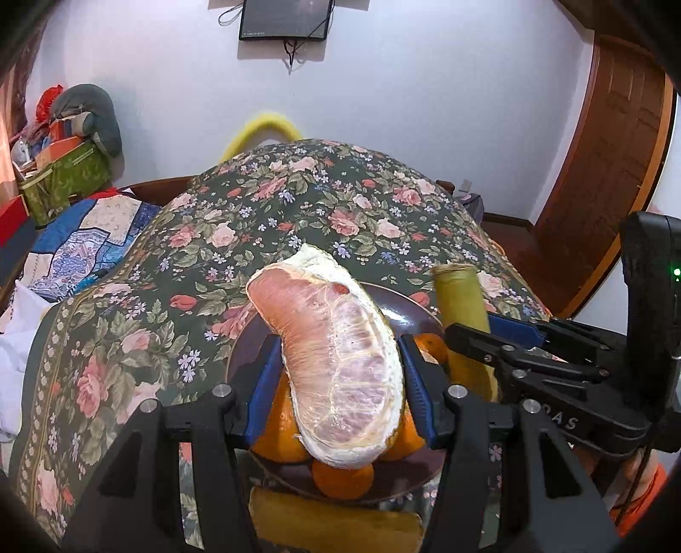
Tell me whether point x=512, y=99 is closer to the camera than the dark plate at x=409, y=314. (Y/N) N.
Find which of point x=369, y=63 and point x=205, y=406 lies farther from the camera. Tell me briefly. Point x=369, y=63, it's more distant.
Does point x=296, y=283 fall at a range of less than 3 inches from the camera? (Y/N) N.
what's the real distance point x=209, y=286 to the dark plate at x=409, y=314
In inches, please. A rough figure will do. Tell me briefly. About 8 inches apart.
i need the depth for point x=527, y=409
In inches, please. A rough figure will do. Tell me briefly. About 2 inches from the camera.
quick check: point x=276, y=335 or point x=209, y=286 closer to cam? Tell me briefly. point x=276, y=335
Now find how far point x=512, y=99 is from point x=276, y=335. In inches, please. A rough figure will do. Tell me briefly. Somewhere around 74 inches.
